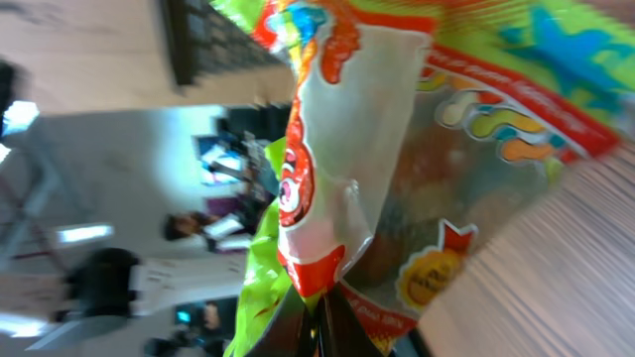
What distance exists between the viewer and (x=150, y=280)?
412mm

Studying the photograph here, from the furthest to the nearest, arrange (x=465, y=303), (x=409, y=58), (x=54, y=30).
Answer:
(x=54, y=30) > (x=465, y=303) > (x=409, y=58)

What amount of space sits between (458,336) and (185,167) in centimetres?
363.5

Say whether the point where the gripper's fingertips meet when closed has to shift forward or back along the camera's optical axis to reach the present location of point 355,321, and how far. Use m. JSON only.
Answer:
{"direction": "back", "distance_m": 0.028}

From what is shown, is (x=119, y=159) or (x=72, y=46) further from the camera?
(x=119, y=159)

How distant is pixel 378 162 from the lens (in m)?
0.097

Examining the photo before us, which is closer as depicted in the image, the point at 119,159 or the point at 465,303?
the point at 465,303

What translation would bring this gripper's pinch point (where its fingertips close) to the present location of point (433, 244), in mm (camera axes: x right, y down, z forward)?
(40, -12, 13)

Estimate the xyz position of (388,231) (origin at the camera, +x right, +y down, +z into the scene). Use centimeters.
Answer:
(2.5, 1.8, 10.8)

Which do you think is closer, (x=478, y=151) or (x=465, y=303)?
(x=478, y=151)

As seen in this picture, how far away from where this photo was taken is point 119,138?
3378 mm

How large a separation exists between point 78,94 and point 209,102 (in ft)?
0.915

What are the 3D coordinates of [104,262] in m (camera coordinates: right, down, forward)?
(-0.269, 0.109, 0.409)

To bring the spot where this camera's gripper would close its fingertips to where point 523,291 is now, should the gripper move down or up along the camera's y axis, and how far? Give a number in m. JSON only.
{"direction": "down", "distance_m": 0.057}

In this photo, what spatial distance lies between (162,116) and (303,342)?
3.744 meters

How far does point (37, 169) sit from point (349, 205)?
13.978 feet

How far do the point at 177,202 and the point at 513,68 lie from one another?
3.974m

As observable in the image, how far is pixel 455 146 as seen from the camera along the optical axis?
0.370 ft

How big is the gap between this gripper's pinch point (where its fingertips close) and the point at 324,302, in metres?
0.019

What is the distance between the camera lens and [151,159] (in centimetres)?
350.9

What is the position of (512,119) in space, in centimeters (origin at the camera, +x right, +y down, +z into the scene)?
(7.0, -2.0, 11.3)

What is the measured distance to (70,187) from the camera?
343.0cm

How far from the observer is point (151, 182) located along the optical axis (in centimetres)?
359.1

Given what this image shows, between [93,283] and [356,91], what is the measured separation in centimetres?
43.8

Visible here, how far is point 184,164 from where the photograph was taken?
358.0 centimetres

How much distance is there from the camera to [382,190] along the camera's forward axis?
97 mm

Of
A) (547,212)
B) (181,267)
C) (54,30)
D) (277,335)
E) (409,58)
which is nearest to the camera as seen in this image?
(277,335)
